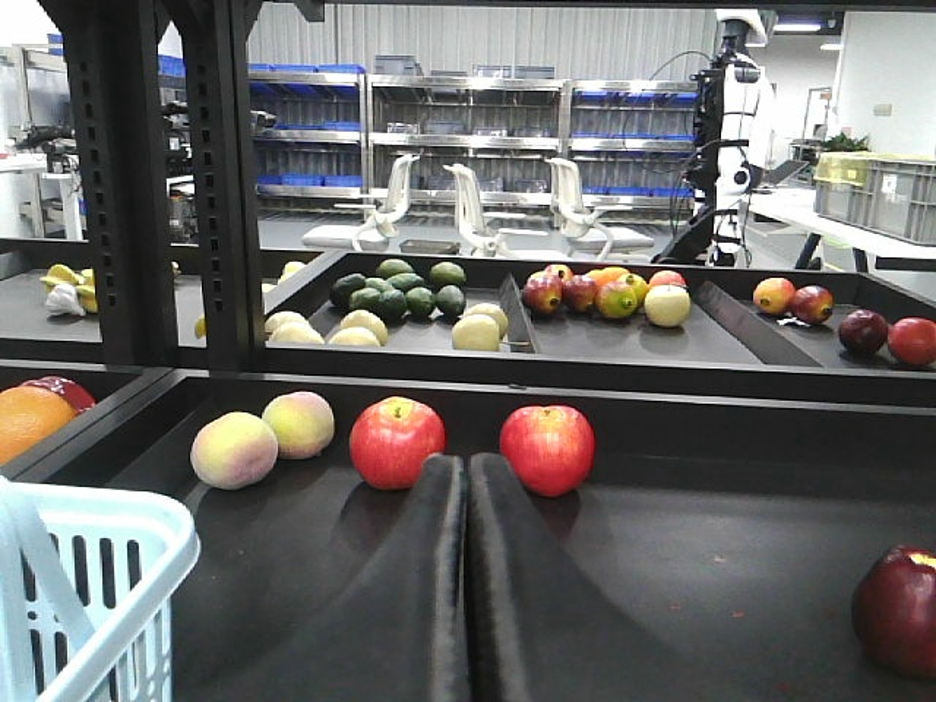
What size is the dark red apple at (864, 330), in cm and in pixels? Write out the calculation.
Actual span ~ 7.8 cm
Opposite edges: (847, 348), (881, 314)
Apparent span = sqrt((881 - 847)**2 + (348 - 314)**2) = 48 px
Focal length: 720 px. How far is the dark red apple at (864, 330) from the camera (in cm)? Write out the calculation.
Depth = focal length * actual span / apparent span = 720 * 7.8 / 48 = 117.0 cm
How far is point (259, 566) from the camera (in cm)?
61.4
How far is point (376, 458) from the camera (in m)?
0.705
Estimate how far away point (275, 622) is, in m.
0.547
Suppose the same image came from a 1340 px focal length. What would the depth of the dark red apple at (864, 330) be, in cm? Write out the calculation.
Depth = focal length * actual span / apparent span = 1340 * 7.8 / 48 = 217.8 cm
